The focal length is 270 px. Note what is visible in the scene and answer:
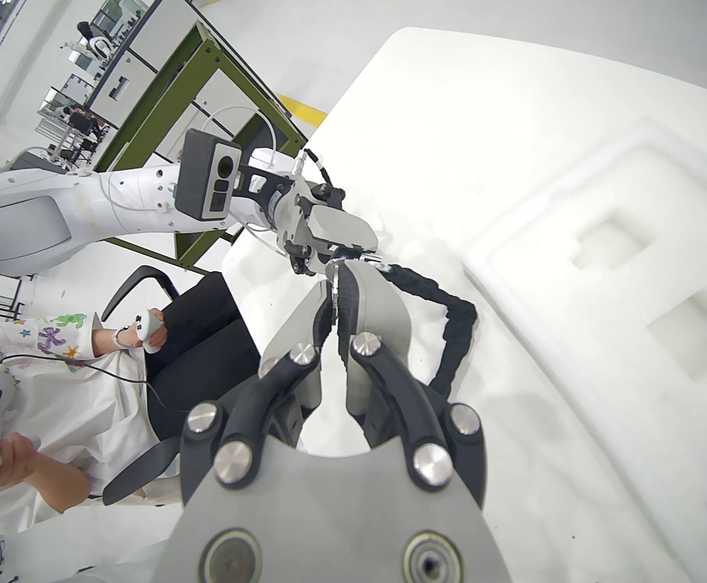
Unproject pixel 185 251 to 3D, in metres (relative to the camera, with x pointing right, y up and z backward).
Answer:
(-0.608, 0.119, -1.011)

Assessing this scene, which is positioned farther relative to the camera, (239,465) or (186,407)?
(186,407)

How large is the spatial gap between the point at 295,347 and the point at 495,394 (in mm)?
250

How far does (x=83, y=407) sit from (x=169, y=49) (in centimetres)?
165.5

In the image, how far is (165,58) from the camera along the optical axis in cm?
126.1

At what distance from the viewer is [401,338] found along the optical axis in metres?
0.10

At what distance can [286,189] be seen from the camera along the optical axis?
28.7cm

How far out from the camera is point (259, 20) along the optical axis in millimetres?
2792

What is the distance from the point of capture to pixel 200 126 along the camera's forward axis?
157.8 cm

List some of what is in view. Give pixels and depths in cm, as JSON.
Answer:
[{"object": "tray", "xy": [608, 275], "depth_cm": 19.9}]

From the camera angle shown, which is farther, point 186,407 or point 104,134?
point 104,134

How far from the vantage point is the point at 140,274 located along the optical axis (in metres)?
0.76

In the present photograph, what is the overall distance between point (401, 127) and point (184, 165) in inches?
12.95

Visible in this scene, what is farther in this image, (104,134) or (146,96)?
(104,134)

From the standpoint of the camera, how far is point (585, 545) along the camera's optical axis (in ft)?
0.60

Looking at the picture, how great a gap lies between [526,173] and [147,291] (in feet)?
8.91

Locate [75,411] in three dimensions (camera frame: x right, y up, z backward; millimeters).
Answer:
(-544, -264, -500)

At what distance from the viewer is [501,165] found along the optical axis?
30.2 centimetres
